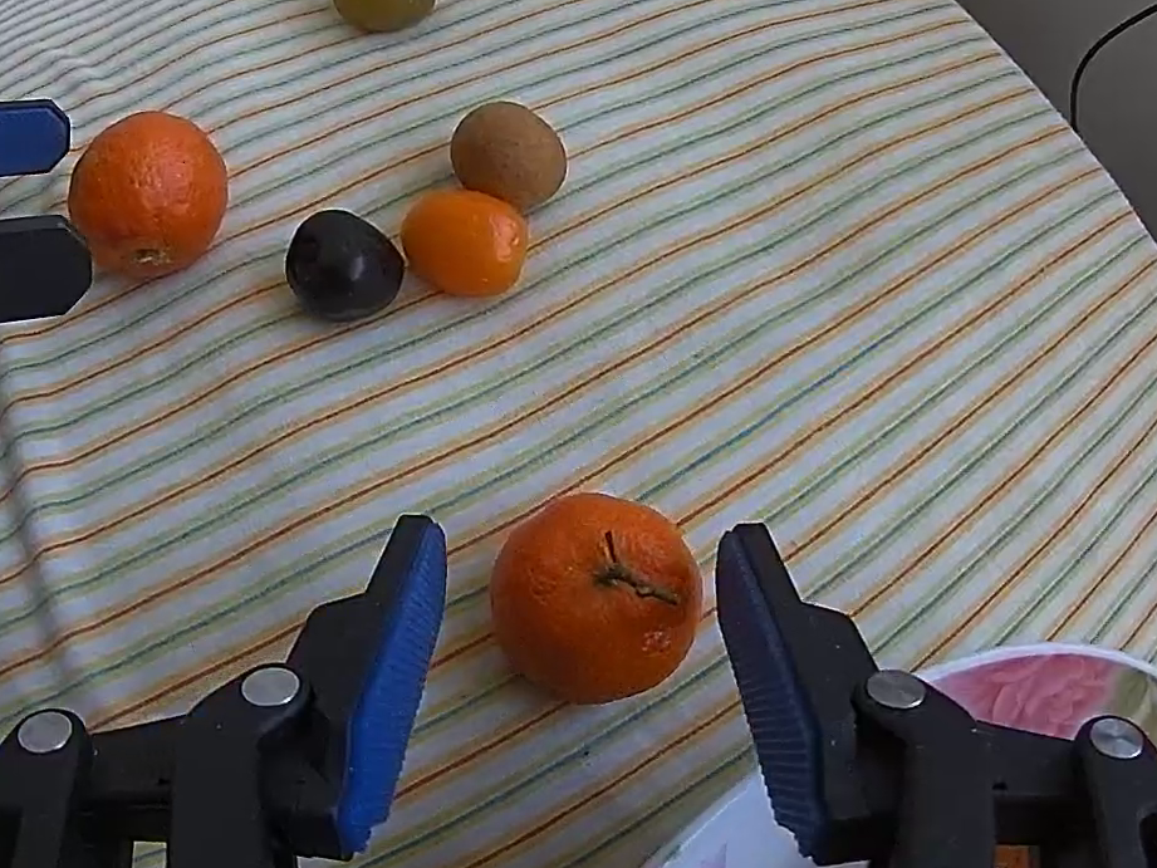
Suppose the frame gets spun around a half turn. Would the stemmed tangerine near (598, 597) then be to the right or left of the dark plum near (343, 264)?
Answer:
left
Someone behind the camera is looking at the dark plum near (343, 264). Which way should they turn their head to see the stemmed tangerine near (598, 597), right or left?
Answer:
right
Which way should the cloth near (819, 179) be pushed to move it toward the middle of the photo, right or left?
Answer:
left
